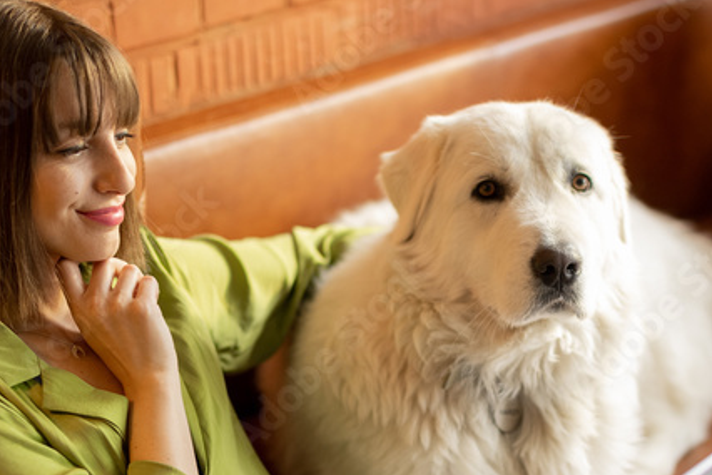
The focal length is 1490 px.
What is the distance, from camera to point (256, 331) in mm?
1989

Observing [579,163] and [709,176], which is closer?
[579,163]

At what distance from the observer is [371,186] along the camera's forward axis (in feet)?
8.02

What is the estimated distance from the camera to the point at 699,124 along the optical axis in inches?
115

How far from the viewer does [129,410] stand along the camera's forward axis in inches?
63.7

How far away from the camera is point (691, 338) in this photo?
2.35m

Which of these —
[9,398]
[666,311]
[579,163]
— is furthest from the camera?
[666,311]

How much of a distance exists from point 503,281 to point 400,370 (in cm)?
21

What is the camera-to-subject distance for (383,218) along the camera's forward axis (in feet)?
7.46

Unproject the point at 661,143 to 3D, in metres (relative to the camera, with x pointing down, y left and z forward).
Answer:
(-0.18, -0.59, 2.86)

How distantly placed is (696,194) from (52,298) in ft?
5.46

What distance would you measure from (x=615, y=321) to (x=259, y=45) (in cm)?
91

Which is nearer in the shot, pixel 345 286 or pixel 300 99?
pixel 345 286

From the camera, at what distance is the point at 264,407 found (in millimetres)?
2146

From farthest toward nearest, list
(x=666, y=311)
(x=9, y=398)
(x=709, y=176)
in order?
(x=709, y=176) > (x=666, y=311) > (x=9, y=398)

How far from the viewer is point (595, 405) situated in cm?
193

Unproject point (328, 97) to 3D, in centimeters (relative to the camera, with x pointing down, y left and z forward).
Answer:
(-22, 4, 237)

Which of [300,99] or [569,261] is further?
[300,99]

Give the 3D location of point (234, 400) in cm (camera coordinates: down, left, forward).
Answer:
(24, 18, 221)

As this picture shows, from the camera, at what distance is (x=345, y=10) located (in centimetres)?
266

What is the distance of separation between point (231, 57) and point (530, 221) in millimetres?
900

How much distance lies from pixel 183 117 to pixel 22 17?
2.29 feet

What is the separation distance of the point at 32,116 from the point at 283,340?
0.61 metres
